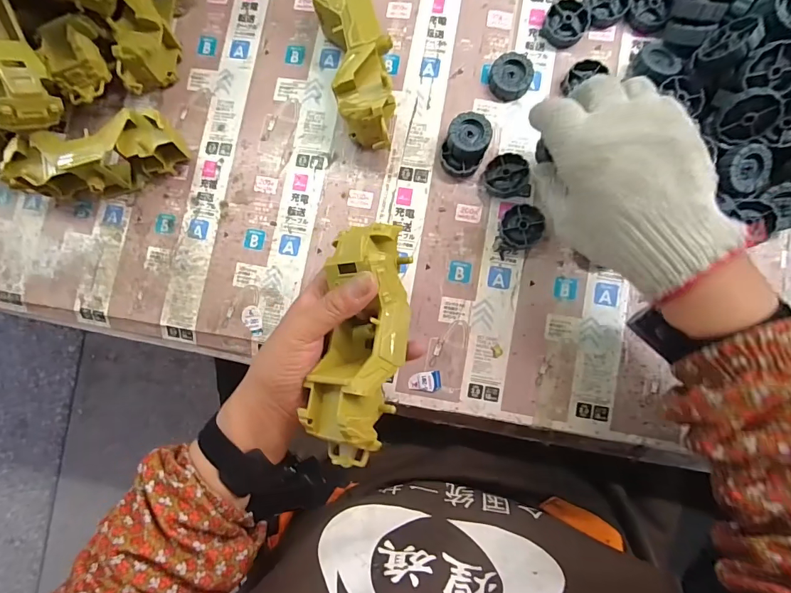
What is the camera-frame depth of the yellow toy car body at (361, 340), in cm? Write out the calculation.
Edges: (380, 222), (338, 466)
Real size parallel to the image plane ≈ 18.1 cm
Size in pixels = √((380 − 338)² + (466 − 222)²) = 248 px
Focal length ≈ 410 px
Distance from the camera = focal length × real size / size in pixels = 410 × 18.1 / 248 = 29.9 cm
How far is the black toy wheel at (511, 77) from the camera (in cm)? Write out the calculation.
Edges: (510, 52), (510, 102)
Real size parallel to the image plane ≈ 4.6 cm
Size in pixels = 102 − 52 = 50 px
Distance from the camera = focal length × real size / size in pixels = 410 × 4.6 / 50 = 37.7 cm
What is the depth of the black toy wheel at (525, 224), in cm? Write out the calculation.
Edges: (522, 203), (522, 250)
Real size parallel to the image plane ≈ 4.2 cm
Size in pixels = 250 − 203 = 47 px
Distance from the camera = focal length × real size / size in pixels = 410 × 4.2 / 47 = 36.6 cm
